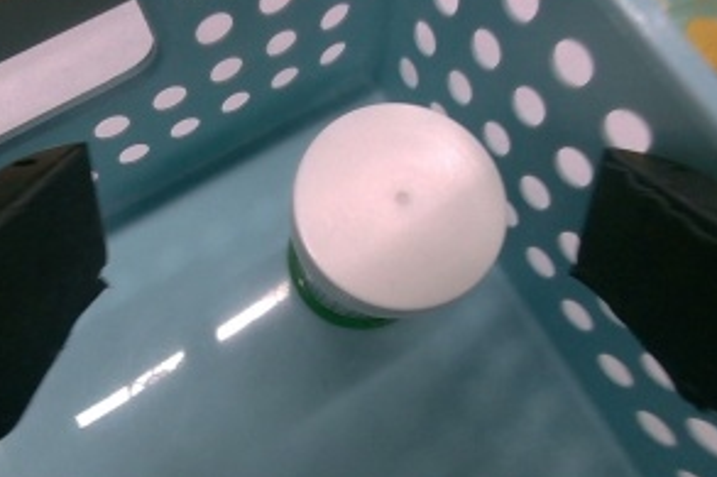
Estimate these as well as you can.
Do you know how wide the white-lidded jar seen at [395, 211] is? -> Looks like 3.9 cm.
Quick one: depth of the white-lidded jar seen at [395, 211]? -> Roughly 9.8 cm.
